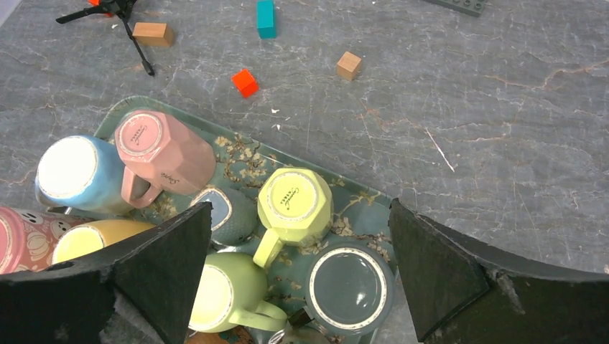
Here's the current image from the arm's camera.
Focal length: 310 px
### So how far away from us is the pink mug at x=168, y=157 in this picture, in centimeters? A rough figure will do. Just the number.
33

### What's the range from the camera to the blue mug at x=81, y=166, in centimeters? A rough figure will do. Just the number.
34

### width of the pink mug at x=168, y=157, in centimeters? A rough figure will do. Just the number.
11

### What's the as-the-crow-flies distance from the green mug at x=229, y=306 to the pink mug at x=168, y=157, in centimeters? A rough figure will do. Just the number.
16

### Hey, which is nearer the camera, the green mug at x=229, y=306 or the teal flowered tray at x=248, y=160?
green mug

